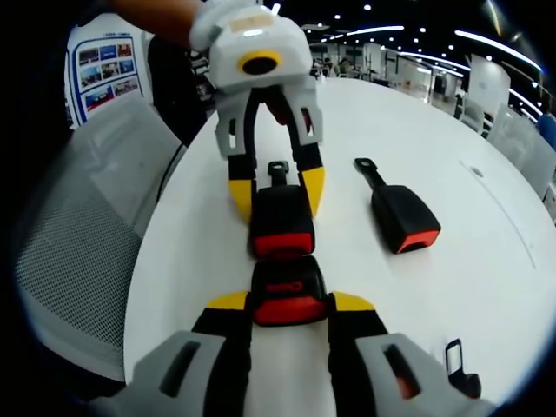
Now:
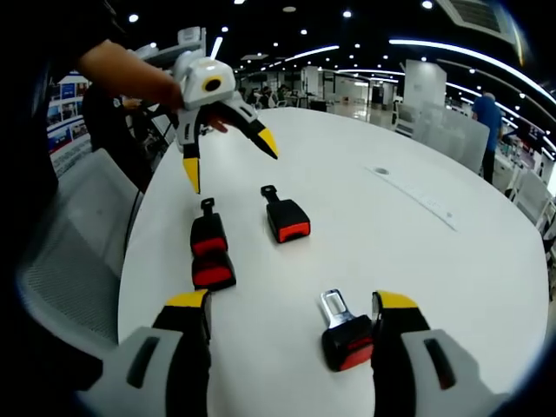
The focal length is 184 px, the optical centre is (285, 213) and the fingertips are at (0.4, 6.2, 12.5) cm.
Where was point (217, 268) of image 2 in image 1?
[301, 297]
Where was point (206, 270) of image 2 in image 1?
[282, 299]
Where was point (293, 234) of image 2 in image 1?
[415, 244]
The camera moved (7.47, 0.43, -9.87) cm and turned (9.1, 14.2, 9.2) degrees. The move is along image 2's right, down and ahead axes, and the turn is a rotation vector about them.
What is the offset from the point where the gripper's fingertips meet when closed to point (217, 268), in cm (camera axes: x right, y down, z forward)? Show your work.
In image 1: (301, 297)
Lens distortion: small
Without the rotation = (301, 297) rotated by (-9.1, -14.2, -9.2) degrees = (272, 335)
Shift in y = 335 - 268 = 67 px
Pixels from centre = 335 - 213 = 122 px
Depth = (focal length · move down - pixels from centre · move ahead) / shift = (184 · 0.43 - 122 · (-9.87)) / 67 = (79.12 - (-1204.14)) / 67 = 1283.26 / 67 = 19.2 cm
Right of the camera ≈ -7.6 cm
Down from the camera ≈ 6.2 cm
From the fingertips = (right, down, depth) - fingertips = (-7.6, 6.2, 19.2) - (0.4, 6.2, 12.5) = (-8.0, 0.0, 6.7) cm
If I closed now, would that point be between the fingertips? no
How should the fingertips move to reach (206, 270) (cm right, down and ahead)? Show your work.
In image 1: (282, 299)
Lens distortion: small
Without the rotation = (282, 299) rotated by (-9.1, -14.2, -9.2) degrees = (251, 344)
Shift in y = 344 - 270 = 74 px
Pixels from centre = 344 - 213 = 131 px
Depth = (focal length · move down - pixels from centre · move ahead) / shift = (184 · 0.43 - 131 · (-9.87)) / 74 = (79.12 - (-1292.97)) / 74 = 1372.09 / 74 = 18.5 cm
Right of the camera ≈ -8.8 cm
Down from the camera ≈ 6.4 cm
From the fingertips = (right, down, depth) - fingertips = (-8.8, 6.4, 18.5) - (0.4, 6.2, 12.5) = (-9.2, 0.2, 6.0) cm
If I closed now, would that point be between the fingertips? no
